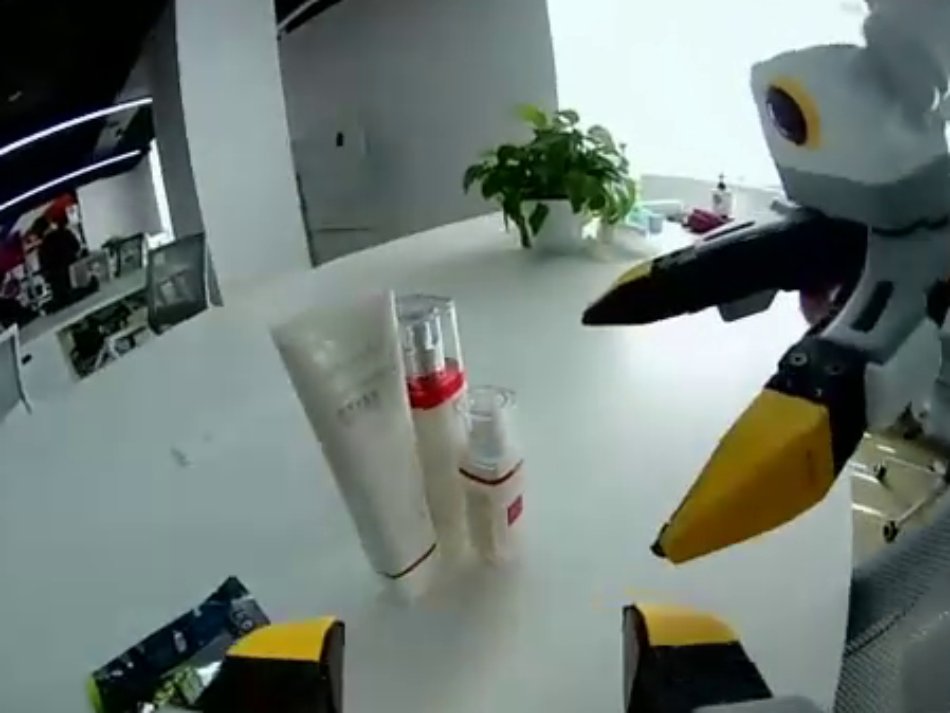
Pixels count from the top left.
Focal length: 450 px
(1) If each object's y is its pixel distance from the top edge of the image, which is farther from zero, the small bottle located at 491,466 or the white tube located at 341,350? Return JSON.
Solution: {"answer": "the small bottle"}
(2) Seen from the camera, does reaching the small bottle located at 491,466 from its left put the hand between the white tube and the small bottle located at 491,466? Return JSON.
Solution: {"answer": "yes"}
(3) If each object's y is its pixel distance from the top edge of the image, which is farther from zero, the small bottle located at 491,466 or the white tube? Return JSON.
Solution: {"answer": "the small bottle"}
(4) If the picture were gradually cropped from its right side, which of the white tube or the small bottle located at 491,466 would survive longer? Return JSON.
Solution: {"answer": "the white tube"}
